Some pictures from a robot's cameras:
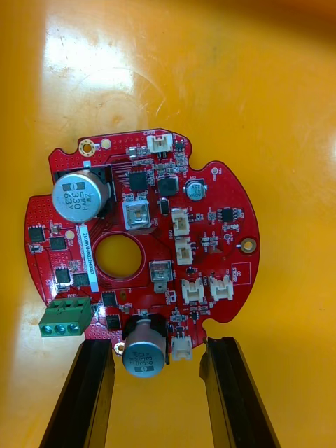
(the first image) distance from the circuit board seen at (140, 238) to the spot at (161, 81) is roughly 0.059 m
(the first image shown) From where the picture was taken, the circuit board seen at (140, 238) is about 0.103 m away.
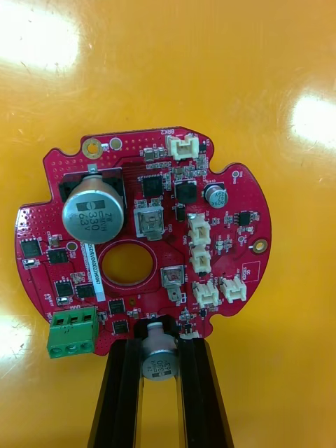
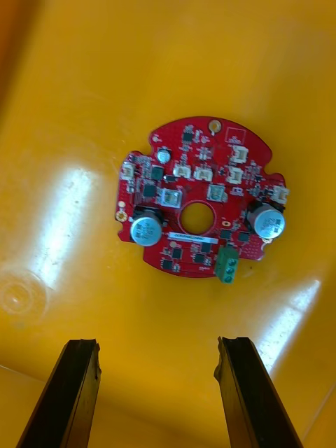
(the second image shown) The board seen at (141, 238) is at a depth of 0.096 m.
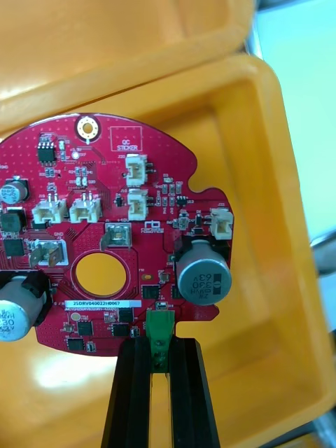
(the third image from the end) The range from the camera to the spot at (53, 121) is 0.088 m.
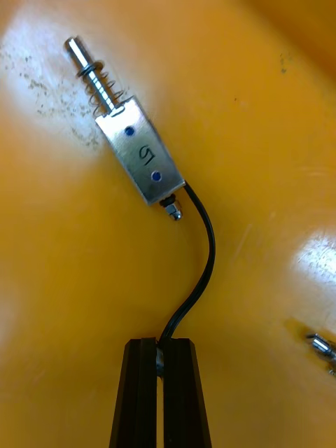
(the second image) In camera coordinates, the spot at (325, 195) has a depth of 0.124 m.
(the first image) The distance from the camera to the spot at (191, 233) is 0.103 m.
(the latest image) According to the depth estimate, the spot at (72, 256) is 0.099 m from the camera.
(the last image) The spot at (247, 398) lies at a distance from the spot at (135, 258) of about 0.081 m.
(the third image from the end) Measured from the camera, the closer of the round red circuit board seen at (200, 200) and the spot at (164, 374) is the round red circuit board seen at (200, 200).
